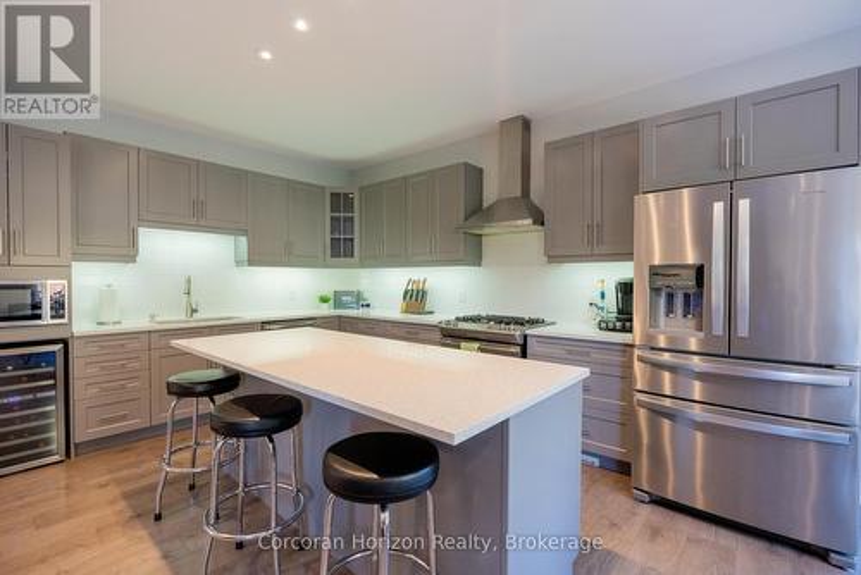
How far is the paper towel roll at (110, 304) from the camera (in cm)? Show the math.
Edges: (108, 283), (108, 325)
True size ≈ 34.4 cm
Apparent size = 325 - 283 = 42 px
Focal length ≈ 410 px
Depth = focal length × true size / apparent size = 410 × 34.4 / 42 = 335.8 cm
